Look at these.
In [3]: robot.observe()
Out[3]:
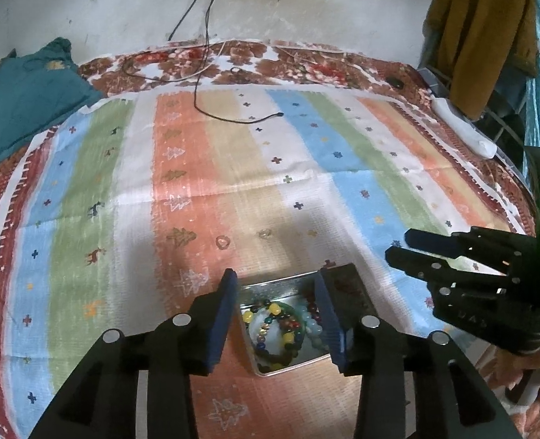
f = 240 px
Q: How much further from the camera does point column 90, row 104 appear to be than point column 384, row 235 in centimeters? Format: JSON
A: {"result_cm": 10.7}
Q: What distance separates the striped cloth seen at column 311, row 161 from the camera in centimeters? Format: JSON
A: {"result_cm": 46.7}
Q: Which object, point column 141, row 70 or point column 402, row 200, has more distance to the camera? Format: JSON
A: {"result": "point column 141, row 70"}
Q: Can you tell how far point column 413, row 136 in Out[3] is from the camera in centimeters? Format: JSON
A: {"result_cm": 66.7}
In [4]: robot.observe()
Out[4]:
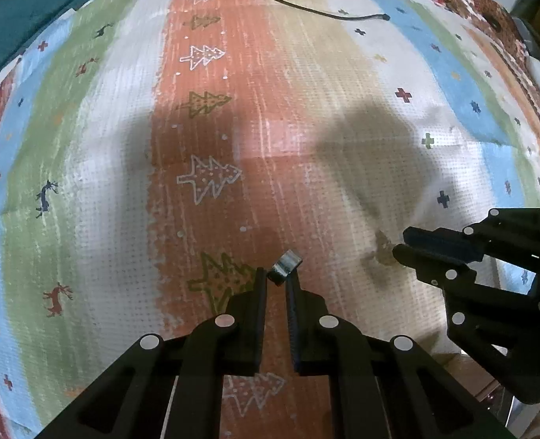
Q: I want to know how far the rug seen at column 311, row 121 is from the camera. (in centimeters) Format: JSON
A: {"result_cm": 17.4}
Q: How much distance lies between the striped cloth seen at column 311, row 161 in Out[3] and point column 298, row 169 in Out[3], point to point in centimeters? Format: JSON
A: {"result_cm": 4.1}
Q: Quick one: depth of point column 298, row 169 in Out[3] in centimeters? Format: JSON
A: {"result_cm": 44.5}
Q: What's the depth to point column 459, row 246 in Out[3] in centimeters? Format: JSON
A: {"result_cm": 15.2}
